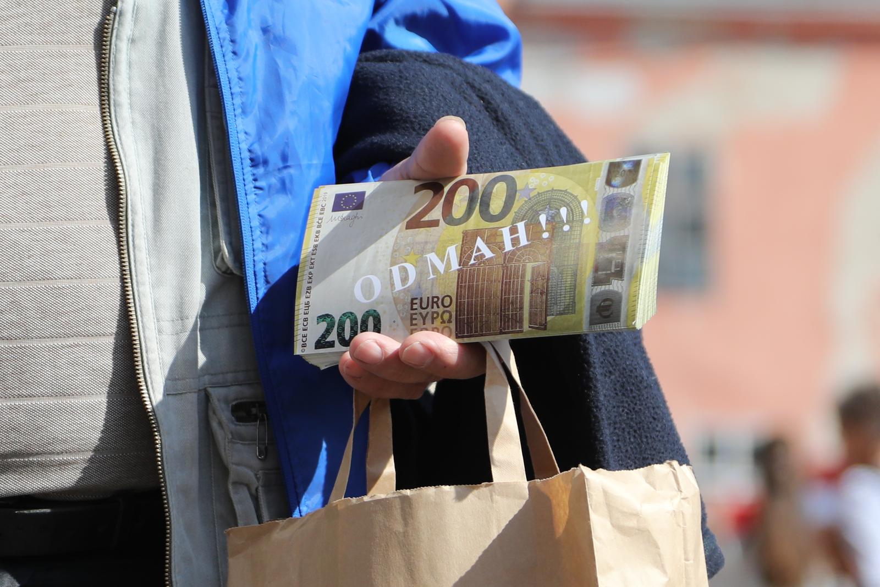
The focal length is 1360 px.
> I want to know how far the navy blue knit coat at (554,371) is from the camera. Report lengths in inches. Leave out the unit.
24.3
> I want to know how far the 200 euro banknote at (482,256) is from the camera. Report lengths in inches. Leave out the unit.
21.7
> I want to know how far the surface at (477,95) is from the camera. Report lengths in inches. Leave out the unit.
26.5
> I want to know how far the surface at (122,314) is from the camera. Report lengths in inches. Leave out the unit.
23.4
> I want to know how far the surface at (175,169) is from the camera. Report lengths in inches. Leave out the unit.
24.0
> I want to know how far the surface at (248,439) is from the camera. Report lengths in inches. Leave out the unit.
23.6
